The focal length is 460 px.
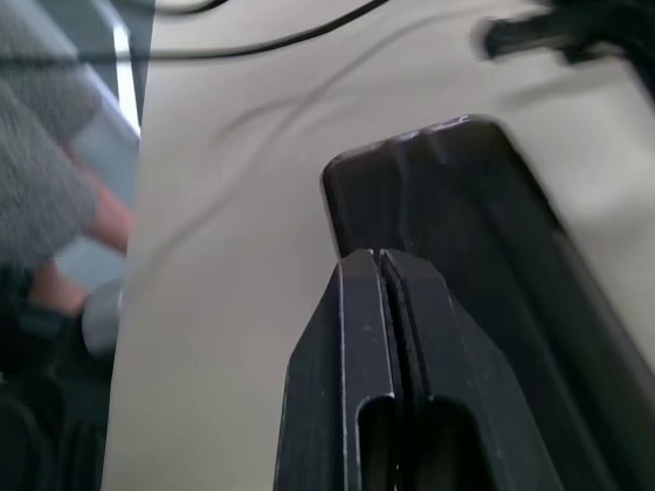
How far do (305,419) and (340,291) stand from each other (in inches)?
0.89

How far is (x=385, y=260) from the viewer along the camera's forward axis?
0.083 metres

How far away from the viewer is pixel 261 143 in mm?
266

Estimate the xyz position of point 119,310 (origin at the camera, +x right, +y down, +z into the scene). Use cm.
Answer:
(-10.7, 3.3, 23.4)

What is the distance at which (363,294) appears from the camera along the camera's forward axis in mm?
74

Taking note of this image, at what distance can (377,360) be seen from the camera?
2.48 inches

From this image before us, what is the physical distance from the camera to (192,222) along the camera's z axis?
248 mm

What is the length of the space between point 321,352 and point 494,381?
2.3cm

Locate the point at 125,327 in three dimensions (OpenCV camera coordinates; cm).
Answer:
(-10.0, 4.1, 22.5)

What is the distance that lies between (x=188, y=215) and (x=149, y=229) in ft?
0.081

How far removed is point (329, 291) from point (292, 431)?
0.026 m

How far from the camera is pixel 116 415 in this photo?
20.1 cm

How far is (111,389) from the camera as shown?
0.210 meters

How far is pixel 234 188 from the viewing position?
253mm

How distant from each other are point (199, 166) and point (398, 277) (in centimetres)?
21.8

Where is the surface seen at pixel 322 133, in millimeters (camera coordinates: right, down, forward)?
(-3, -63, 258)

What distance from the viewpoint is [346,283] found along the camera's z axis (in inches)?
3.01
